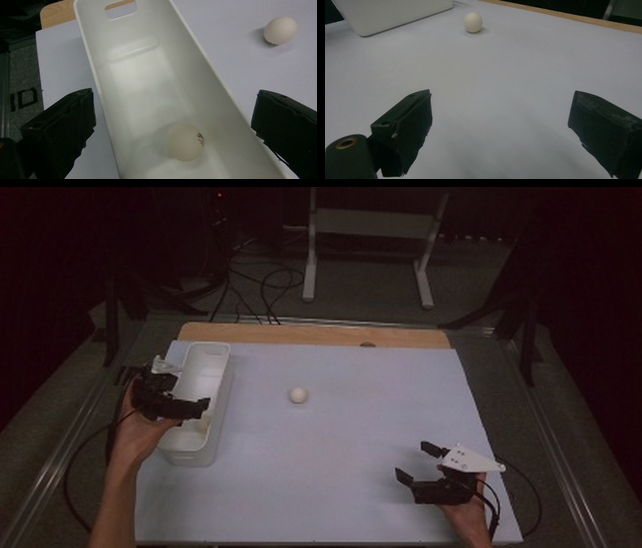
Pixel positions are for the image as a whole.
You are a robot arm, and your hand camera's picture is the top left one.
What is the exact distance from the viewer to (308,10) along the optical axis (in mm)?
283

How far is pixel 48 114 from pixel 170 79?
7.21 inches

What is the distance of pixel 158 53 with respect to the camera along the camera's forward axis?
0.25 meters

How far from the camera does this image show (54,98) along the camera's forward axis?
23.2cm

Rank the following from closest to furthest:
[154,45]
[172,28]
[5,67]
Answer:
[172,28], [154,45], [5,67]

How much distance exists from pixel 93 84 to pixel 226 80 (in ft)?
0.64

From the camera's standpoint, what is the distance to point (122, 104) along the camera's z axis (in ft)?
0.72

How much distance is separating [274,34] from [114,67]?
238 millimetres

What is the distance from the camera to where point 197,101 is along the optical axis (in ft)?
0.63

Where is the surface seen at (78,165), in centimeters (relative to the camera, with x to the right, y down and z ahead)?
(-9.8, 9.3, 19.6)

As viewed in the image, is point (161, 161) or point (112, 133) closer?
point (112, 133)

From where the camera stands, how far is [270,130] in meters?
0.08

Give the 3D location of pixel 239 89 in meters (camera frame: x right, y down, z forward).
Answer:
(0.113, -0.001, 0.226)

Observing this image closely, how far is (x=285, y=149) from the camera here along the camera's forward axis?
0.228 feet

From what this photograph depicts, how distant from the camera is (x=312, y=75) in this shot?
0.23 meters

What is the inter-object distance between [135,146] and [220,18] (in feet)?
0.83
